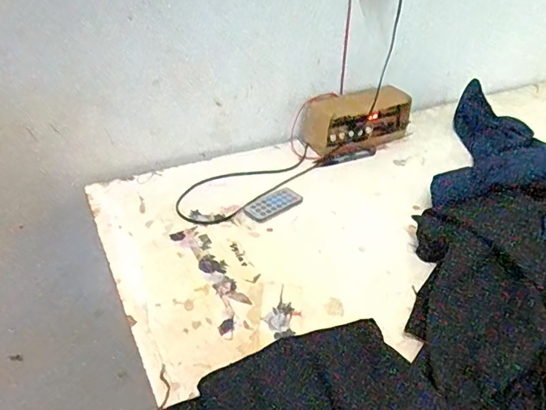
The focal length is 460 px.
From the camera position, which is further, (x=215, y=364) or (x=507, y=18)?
(x=507, y=18)

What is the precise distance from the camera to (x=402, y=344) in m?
0.47

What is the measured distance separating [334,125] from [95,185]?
1.270 feet

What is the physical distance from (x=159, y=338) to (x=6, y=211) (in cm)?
32.4

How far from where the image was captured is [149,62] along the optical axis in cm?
64.6

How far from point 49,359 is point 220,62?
634 mm

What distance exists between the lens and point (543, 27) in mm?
978

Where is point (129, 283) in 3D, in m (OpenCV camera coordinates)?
(-0.166, 0.090, 0.534)

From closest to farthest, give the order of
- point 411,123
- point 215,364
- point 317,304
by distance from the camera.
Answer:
1. point 215,364
2. point 317,304
3. point 411,123

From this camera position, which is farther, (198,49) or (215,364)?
(198,49)

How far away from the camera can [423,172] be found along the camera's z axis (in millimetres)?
742

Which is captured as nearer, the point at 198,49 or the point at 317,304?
the point at 317,304

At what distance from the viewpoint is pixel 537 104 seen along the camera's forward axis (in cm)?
96.8

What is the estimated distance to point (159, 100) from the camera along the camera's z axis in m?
0.69

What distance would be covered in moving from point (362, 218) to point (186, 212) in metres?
0.25

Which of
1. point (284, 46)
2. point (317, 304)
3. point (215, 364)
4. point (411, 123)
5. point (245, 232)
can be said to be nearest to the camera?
point (215, 364)

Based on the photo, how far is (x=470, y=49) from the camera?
2.997 ft

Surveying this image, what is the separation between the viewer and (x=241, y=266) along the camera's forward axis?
568 mm

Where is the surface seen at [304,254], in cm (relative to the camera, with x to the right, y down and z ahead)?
(4.0, 6.3, 58.6)

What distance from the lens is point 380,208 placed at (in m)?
0.68

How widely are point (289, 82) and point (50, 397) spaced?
2.543 feet

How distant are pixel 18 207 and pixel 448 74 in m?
0.80

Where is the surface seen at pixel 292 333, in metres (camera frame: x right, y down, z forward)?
(0.021, 0.135, 0.487)
